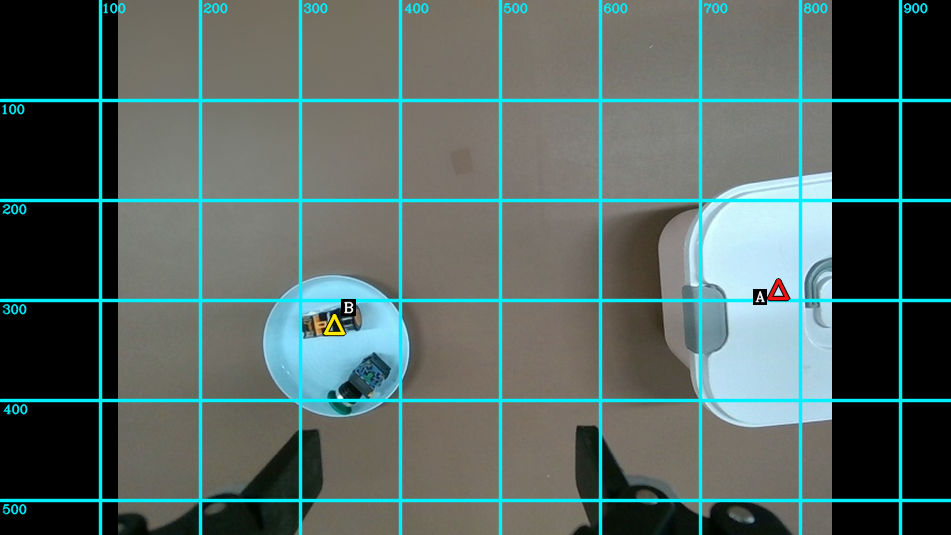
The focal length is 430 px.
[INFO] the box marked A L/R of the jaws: right
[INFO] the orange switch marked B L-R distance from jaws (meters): 0.165 to the left
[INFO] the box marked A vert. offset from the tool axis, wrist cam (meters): 0.026 up
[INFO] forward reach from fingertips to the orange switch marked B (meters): 0.356
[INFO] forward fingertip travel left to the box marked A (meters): 0.236
